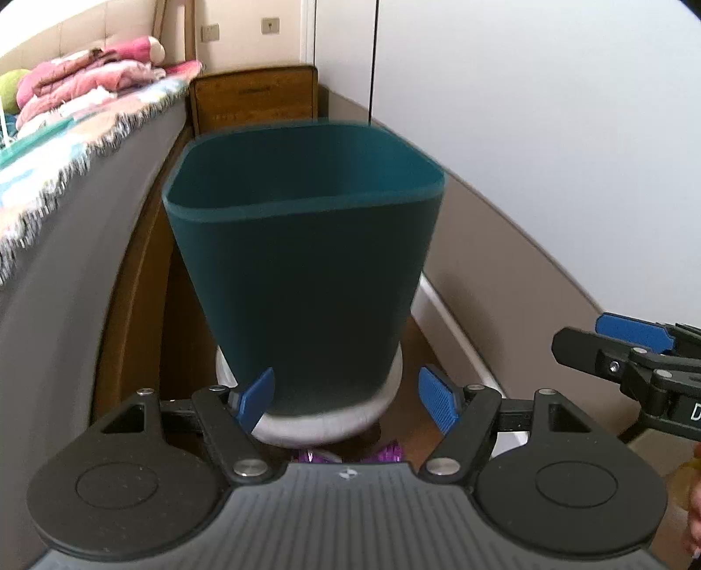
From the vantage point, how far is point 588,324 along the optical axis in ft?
0.962

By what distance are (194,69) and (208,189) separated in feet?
3.526

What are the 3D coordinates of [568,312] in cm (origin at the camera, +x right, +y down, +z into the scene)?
(26.6, 2.7, 32.2)

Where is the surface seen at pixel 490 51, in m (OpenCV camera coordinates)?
(0.199, -0.323, 0.323)

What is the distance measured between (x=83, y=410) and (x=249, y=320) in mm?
190

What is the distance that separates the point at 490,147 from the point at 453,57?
168 millimetres

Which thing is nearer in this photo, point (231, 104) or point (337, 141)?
point (337, 141)

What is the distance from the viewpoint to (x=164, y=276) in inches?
20.53

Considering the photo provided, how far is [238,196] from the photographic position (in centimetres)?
35.5

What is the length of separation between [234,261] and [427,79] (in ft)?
1.644

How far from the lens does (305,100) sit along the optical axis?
105.6 centimetres

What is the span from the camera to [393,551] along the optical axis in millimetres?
38

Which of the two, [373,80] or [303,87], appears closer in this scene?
[373,80]

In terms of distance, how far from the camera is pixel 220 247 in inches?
7.31

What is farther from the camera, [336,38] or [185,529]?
[336,38]

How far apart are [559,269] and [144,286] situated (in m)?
0.550

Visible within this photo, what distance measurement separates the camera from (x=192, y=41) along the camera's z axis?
0.934 m

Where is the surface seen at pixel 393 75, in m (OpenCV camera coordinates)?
(0.104, -0.451, 0.579)

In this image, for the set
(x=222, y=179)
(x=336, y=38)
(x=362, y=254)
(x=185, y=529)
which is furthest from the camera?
(x=336, y=38)

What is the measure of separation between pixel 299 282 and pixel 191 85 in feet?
3.563

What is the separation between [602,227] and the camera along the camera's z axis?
0.255 meters

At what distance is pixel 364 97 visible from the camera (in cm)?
74.7

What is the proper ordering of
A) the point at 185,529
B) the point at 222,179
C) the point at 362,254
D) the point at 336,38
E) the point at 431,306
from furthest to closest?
1. the point at 336,38
2. the point at 431,306
3. the point at 222,179
4. the point at 362,254
5. the point at 185,529
